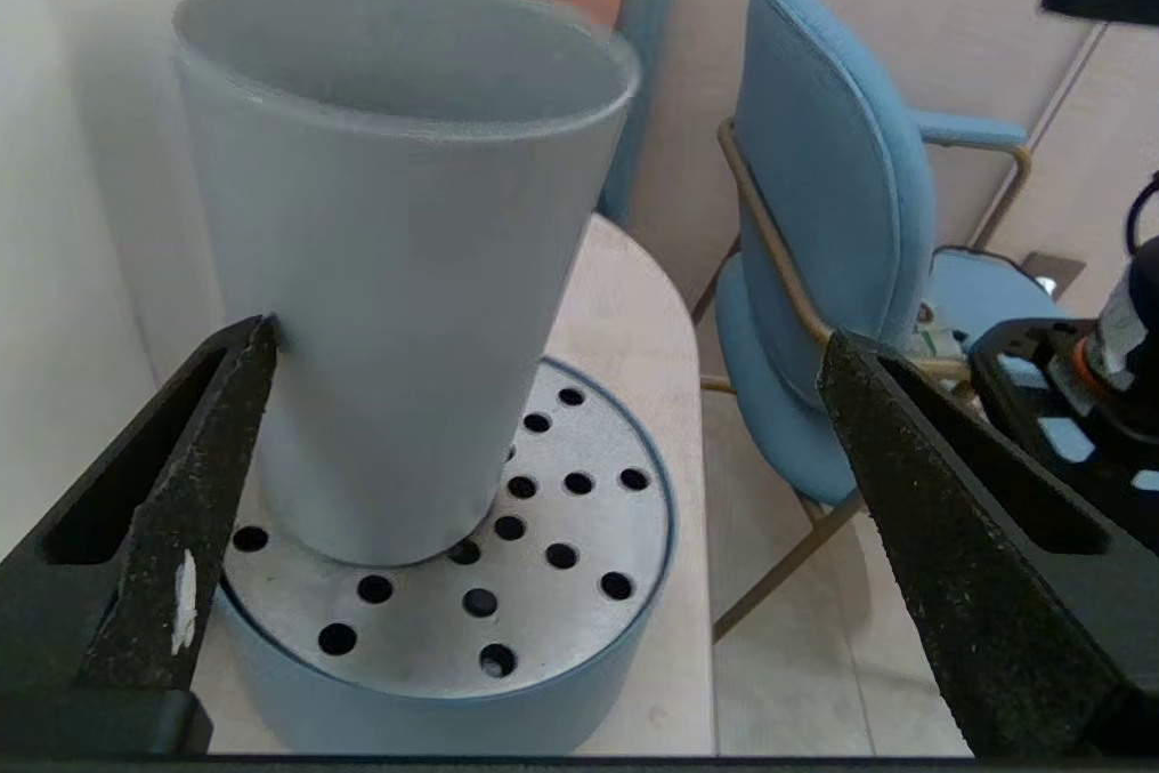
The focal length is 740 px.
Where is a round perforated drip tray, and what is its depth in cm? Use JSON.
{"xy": [473, 622], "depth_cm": 16.2}
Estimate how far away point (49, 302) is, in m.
0.13
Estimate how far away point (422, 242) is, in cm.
11.4
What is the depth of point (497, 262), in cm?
12.2
